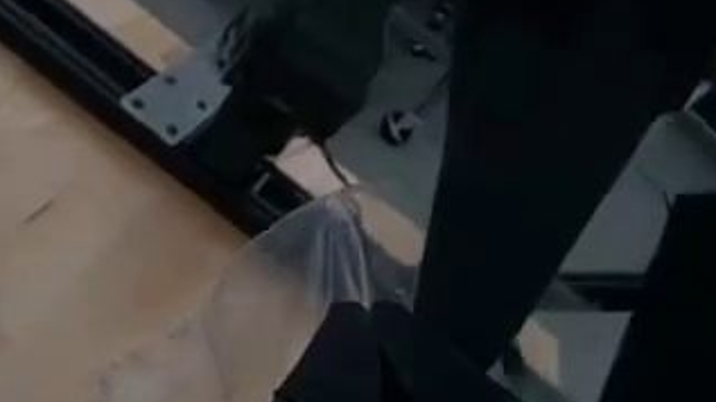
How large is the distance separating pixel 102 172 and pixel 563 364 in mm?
425

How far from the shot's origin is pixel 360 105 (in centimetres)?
47.0

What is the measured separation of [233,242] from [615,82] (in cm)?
41.9

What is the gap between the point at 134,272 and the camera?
1.410 ft

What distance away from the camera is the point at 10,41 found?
495mm

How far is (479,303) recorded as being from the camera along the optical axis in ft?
0.372

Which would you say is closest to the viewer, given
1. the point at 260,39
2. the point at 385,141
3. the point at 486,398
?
the point at 486,398

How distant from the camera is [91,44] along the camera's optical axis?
1.741 feet

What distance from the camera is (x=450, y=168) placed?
0.405 feet

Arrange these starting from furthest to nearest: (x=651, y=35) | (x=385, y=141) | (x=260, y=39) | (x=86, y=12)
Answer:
(x=385, y=141) > (x=86, y=12) > (x=260, y=39) > (x=651, y=35)

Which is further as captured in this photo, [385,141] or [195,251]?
[385,141]

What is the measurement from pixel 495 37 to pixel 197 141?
41.6 centimetres

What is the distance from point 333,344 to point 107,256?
365mm

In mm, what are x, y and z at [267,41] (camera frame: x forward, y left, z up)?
(453, 57, 99)

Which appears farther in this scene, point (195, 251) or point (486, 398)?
point (195, 251)

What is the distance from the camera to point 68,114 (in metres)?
0.491

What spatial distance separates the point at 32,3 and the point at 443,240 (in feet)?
1.650

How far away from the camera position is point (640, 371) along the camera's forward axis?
13.6 centimetres

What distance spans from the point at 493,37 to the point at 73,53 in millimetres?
457

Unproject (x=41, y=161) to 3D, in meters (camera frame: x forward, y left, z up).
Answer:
(0.442, 0.197, 0.025)

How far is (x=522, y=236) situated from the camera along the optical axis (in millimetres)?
112

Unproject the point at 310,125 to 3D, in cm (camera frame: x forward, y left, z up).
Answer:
(48.4, 3.2, 5.0)

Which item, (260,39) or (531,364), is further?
(531,364)
